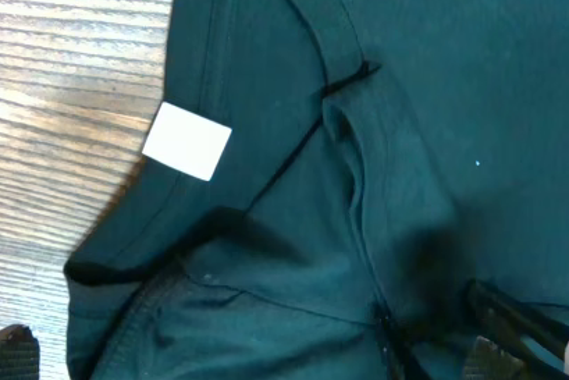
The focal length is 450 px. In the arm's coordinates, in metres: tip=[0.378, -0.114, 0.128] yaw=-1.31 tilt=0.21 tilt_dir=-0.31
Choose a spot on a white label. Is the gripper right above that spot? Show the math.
White label: pixel (187, 139)
Spot straight below the gripper: (222, 183)
Gap right in the picture: about -0.017 m
Gap up in the picture: about 0.023 m
Picture right, in the arm's axes = (cos(yaw), sin(yaw)) = (cos(-1.31), sin(-1.31)) = (0.258, -0.966)
Picture up, in the arm's axes = (-sin(yaw), cos(yaw)) = (0.966, 0.258)
Move = gap right * picture right + gap up * picture up = -0.017 * (0.258, -0.966) + 0.023 * (0.966, 0.258) = (0.018, 0.022) m
Target = tip + move = (0.378, -0.114) + (0.018, 0.022) = (0.396, -0.092) m
Length of the move = sqrt(0.018^2 + 0.022^2) = 0.028 m
Lined up (within 0.02 m)? 0.028 >= 0.02, so no
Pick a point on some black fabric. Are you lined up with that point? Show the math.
Black fabric: pixel (445, 81)
Spot straight below the gripper: (222, 183)
Gap right in the picture: about 0.110 m
Gap up in the picture: about 0.050 m
Picture right, in the arm's axes = (cos(yaw), sin(yaw)) = (cos(-1.31), sin(-1.31)) = (0.258, -0.966)
Picture up, in the arm's axes = (-sin(yaw), cos(yaw)) = (0.966, 0.258)
Move = gap right * picture right + gap up * picture up = 0.110 * (0.258, -0.966) + 0.050 * (0.966, 0.258) = (0.077, -0.093) m
Target = tip + move = (0.378, -0.114) + (0.077, -0.093) = (0.455, -0.207) m
Length of the move = sqrt(0.077^2 + (-0.093)^2) = 0.121 m
Lined up (within 0.02 m)? 0.121 >= 0.02, so no
